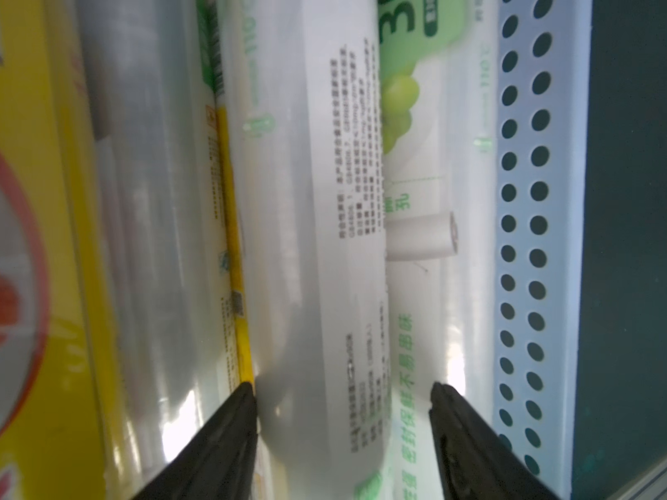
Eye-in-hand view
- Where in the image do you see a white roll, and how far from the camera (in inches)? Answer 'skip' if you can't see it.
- (306,216), 2.8 in
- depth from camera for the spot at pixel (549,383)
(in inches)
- 5.0 in
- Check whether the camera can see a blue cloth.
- nope
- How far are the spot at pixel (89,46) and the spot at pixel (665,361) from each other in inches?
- 21.3 in
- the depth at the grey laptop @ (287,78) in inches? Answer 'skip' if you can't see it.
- skip
